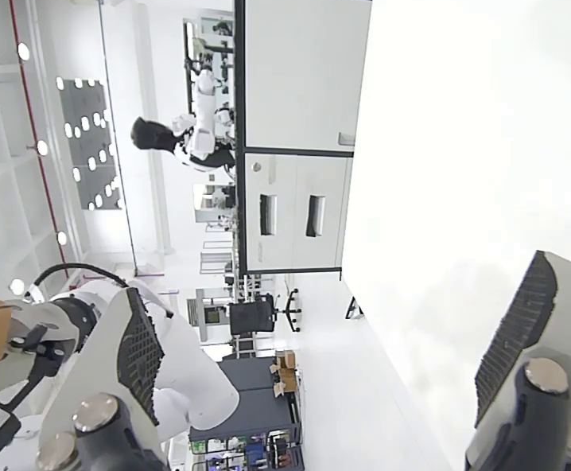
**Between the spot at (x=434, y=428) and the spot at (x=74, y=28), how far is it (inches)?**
293.4 inches

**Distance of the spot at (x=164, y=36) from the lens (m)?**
6.396 meters

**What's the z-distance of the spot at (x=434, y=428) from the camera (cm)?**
43.6 centimeters

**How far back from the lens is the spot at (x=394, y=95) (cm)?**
56.7 centimeters

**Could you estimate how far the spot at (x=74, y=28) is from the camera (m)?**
6.250 meters

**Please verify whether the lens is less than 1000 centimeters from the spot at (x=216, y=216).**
yes

